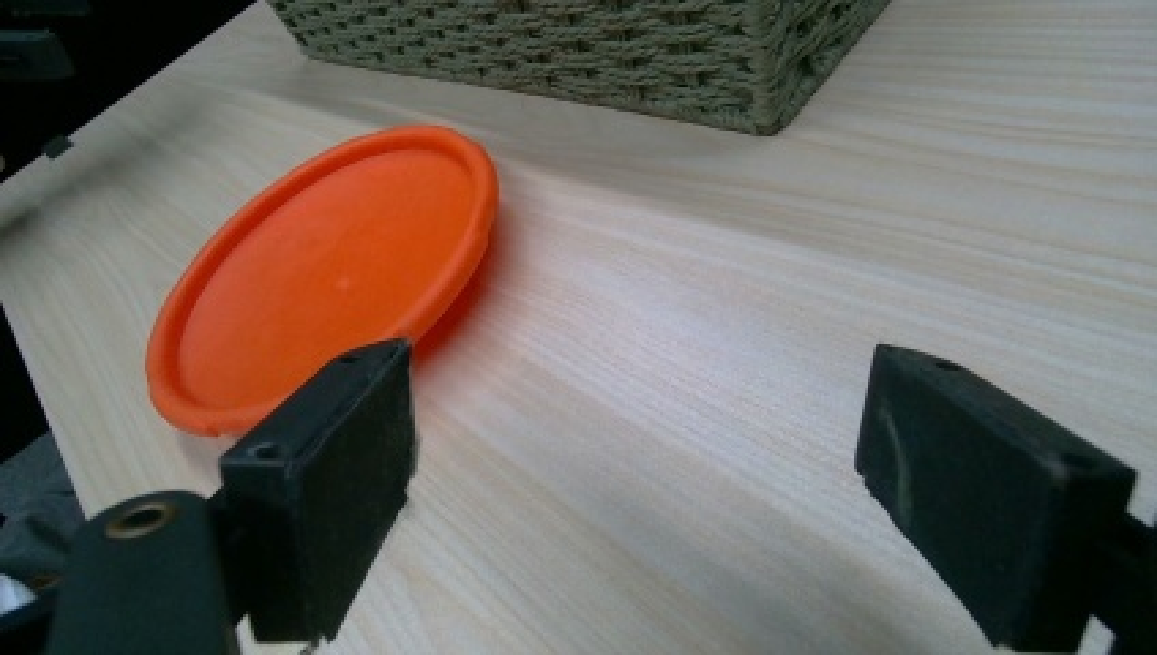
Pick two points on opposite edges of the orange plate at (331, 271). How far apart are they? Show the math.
True size ≈ 14.9 cm
Opposite edges: (149, 364), (495, 179)
Apparent size = √((495 - 149)² + (364 - 179)²) = 392 px
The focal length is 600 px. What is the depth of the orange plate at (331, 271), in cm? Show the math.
Distance from the camera = focal length · true size / apparent size = 600 · 14.9 / 392 = 22.8 cm
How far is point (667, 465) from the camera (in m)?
0.151
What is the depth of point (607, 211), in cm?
21.6
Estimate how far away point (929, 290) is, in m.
0.155
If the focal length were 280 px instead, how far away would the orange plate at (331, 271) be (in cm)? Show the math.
Distance from the camera = focal length · true size / apparent size = 280 · 14.9 / 392 = 10.6 cm
